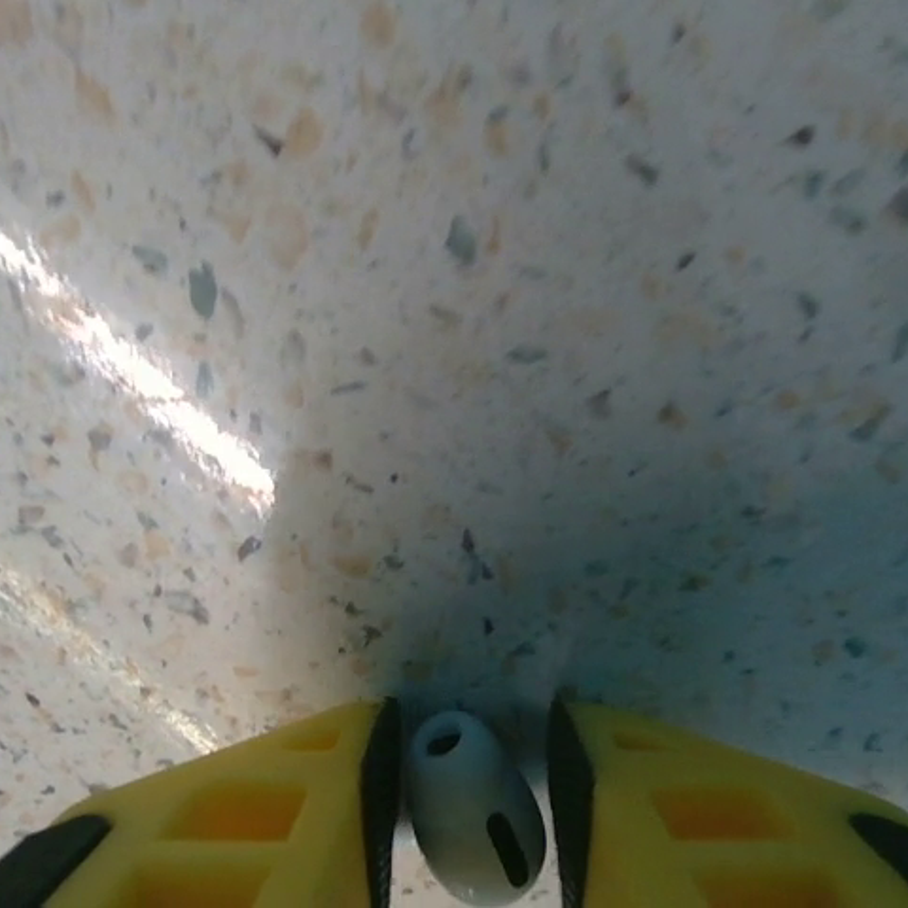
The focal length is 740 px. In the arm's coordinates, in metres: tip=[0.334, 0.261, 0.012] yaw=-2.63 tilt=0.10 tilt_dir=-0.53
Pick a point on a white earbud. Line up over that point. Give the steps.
White earbud: at (473, 812)
Where the gripper would land: (473, 736)
Error right in the image: about 0.001 m
Error up in the image: about 0.000 m
Image right, in the arm's axes = (cos(yaw), sin(yaw)) = (cos(-2.63), sin(-2.63)) = (-0.872, -0.490)
Image up, in the arm's axes = (-sin(yaw), cos(yaw)) = (0.490, -0.872)
Move = error right * image right + error up * image up = 0.001 * (-0.872, -0.490) + 0.000 * (0.490, -0.872) = (-0.001, 0.000) m
Target = tip + move = (0.334, 0.261) + (-0.001, 0.000) = (0.333, 0.261) m
Length of the move = sqrt((-0.001)^2 + 0.000^2) = 0.001 m
Lined up already (within 0.02 m)? 0.001 < 0.02, so yes
